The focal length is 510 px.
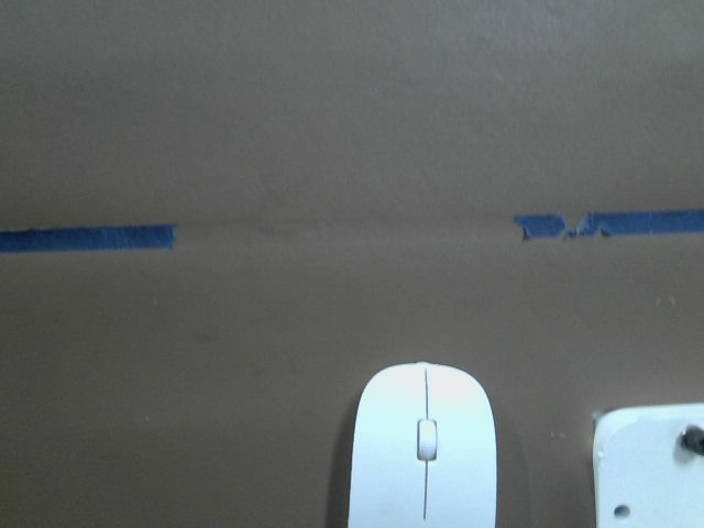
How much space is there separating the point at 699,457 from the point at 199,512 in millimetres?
210

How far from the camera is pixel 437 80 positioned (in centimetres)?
21.3

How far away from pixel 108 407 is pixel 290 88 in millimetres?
154

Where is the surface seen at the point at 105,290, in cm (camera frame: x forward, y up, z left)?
(21.4, -1.0, 10.3)

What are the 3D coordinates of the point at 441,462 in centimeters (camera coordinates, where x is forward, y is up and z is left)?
(19.4, -7.4, -3.4)

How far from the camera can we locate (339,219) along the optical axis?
21.5 cm

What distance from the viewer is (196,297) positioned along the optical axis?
21.5 cm

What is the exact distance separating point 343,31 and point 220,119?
63mm

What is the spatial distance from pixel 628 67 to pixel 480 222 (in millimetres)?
90

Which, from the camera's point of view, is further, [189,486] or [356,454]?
[189,486]

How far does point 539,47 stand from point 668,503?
0.649 feet

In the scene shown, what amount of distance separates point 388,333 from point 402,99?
9.8 centimetres

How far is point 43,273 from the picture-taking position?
0.698ft

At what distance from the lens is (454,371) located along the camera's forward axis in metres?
0.21

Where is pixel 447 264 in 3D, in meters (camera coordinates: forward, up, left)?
(0.216, 0.001, -0.040)

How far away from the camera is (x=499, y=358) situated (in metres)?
0.22

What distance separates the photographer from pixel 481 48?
21.3 centimetres

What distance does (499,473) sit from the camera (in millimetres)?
219

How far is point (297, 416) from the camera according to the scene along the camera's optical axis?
0.712 ft
